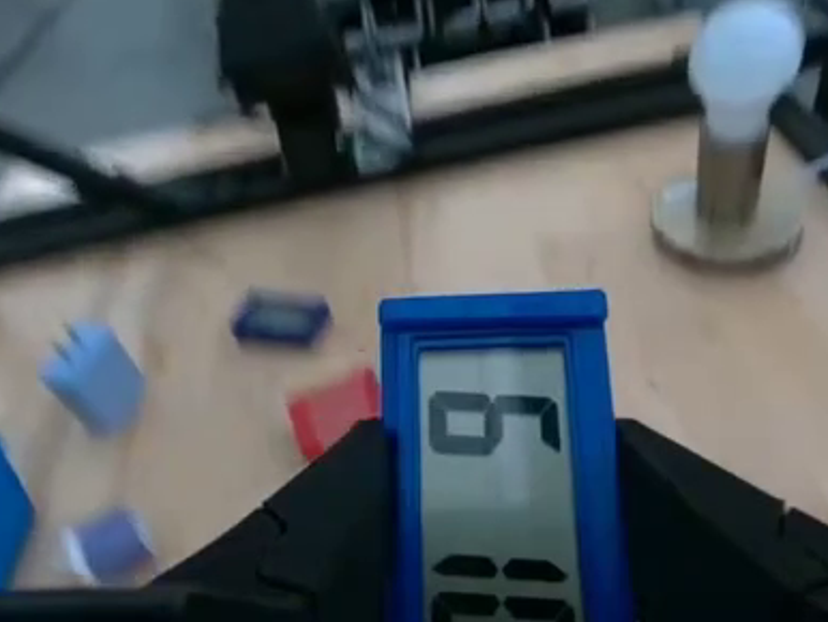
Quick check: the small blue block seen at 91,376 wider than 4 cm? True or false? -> True
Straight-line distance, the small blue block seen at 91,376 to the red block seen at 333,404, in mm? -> 158
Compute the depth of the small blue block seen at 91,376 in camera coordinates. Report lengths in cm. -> 42.6
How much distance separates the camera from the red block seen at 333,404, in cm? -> 39.6
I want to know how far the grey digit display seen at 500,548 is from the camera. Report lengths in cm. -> 9.6
